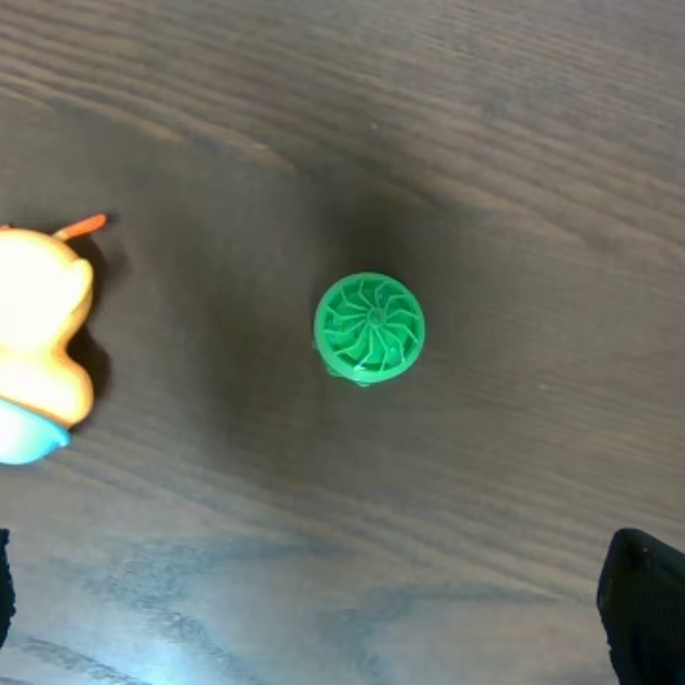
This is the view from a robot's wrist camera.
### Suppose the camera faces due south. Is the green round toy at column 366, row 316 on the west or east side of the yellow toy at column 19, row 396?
west

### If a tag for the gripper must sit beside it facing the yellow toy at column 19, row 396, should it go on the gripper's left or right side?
left

